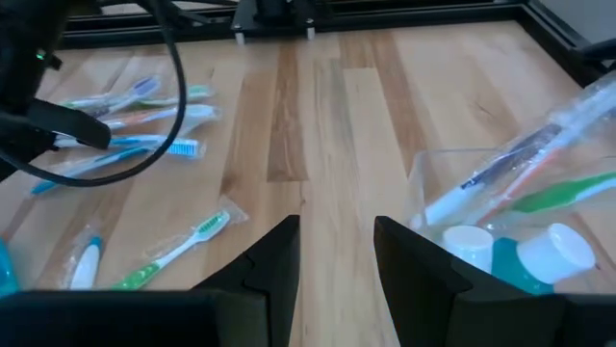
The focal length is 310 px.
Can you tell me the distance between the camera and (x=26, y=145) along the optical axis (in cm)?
24.6

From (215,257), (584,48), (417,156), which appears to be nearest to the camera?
(215,257)

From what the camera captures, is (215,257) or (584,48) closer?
(215,257)

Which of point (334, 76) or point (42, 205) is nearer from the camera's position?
point (42, 205)

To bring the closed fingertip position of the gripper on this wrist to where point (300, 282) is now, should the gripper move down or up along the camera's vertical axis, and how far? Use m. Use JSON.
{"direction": "down", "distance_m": 0.062}

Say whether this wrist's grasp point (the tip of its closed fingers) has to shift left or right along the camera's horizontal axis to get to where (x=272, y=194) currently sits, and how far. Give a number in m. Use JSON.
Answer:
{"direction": "left", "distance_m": 0.043}

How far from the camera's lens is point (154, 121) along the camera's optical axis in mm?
358

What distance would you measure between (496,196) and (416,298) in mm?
133

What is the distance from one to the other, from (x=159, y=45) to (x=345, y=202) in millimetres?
406

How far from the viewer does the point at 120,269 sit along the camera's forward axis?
24.7cm

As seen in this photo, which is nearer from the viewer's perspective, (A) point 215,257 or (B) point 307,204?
(A) point 215,257

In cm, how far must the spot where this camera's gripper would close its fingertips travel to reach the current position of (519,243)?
10.8

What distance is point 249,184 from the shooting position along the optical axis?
11.65 inches

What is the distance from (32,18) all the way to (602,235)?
0.472m

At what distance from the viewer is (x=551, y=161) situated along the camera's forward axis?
0.153 meters

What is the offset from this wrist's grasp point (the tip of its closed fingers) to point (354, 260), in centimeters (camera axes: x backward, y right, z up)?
(-13.2, 2.6, -4.8)

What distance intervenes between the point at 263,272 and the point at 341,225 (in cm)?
20.2

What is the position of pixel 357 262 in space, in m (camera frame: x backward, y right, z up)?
(-0.240, 0.038, -0.068)

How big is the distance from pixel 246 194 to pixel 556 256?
0.743 ft

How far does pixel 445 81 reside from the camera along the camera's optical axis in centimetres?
38.2

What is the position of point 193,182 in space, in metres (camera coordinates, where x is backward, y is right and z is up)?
(-0.301, -0.110, -0.008)

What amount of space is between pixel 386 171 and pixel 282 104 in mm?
152

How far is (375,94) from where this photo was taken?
1.220 ft

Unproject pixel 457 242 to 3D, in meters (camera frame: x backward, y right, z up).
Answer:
(-0.152, 0.073, -0.033)

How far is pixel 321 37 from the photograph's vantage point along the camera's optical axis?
0.470 meters

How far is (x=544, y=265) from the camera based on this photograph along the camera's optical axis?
14.4 cm

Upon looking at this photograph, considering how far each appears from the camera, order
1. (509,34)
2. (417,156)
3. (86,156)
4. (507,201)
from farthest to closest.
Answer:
(509,34) > (86,156) > (417,156) > (507,201)
